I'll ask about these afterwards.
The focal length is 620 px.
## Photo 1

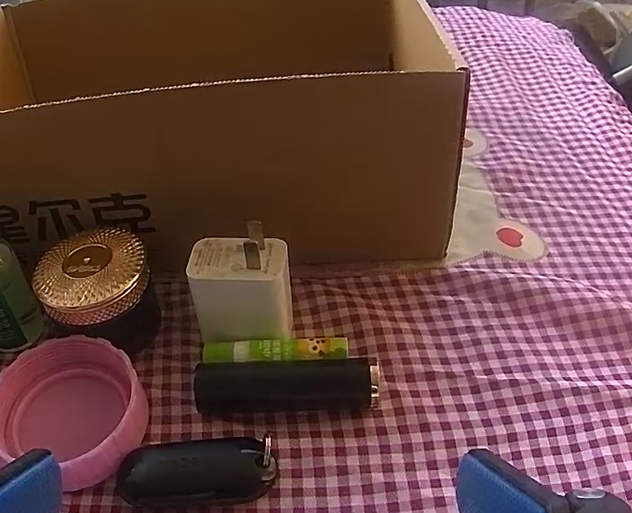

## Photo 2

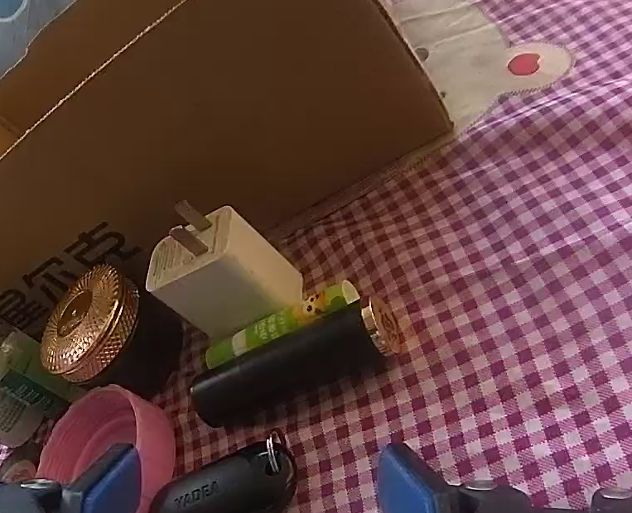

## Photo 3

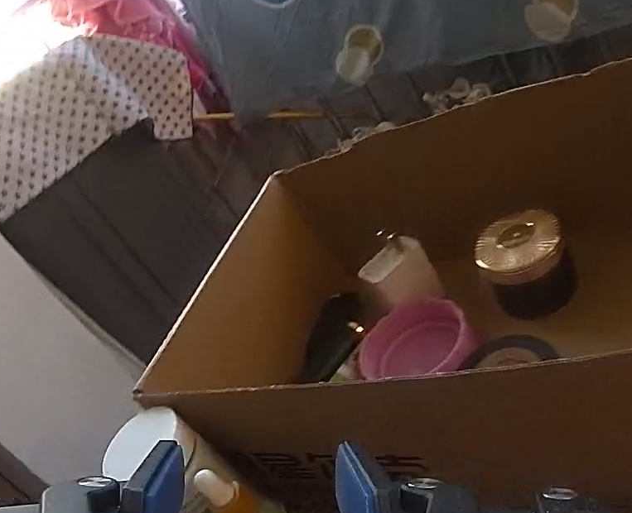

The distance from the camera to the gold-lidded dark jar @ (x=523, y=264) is 34.1 cm.
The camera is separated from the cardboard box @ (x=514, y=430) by 20.5 cm.
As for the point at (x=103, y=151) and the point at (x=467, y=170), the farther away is the point at (x=103, y=151).
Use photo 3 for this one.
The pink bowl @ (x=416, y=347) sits 38.9 cm from the camera.
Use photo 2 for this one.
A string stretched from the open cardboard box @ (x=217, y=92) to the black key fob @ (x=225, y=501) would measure 14.7 cm.
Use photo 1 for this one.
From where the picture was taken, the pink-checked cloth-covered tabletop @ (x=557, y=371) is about 26.2 cm away.
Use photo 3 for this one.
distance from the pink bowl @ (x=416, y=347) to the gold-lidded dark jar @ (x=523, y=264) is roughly 9.0 cm
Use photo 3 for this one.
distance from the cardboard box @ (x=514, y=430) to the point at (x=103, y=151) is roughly 119.6 cm
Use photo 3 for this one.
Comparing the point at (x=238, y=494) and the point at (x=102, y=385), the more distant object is the point at (x=102, y=385).
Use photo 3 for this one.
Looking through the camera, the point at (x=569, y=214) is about 37.5 cm away.
